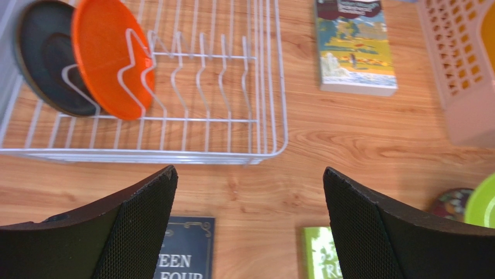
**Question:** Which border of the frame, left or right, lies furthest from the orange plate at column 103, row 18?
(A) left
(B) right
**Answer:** (B) right

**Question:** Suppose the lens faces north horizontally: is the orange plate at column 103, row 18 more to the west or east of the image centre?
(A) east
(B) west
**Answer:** (B) west

